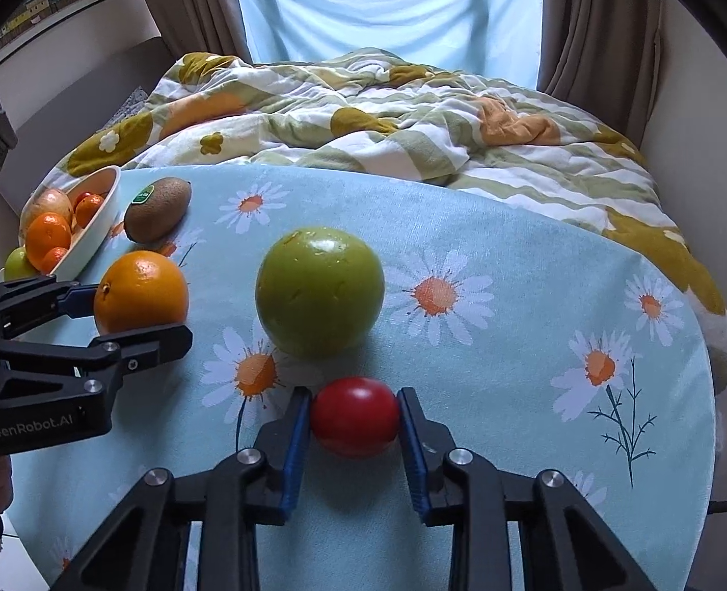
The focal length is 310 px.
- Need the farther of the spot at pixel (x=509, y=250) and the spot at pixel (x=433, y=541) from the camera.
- the spot at pixel (x=509, y=250)
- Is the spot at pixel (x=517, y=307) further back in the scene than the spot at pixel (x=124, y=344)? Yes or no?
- yes
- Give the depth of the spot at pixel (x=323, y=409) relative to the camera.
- 4.2 inches
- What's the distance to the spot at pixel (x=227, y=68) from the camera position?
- 28.8 inches
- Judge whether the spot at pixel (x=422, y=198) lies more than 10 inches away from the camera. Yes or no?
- no
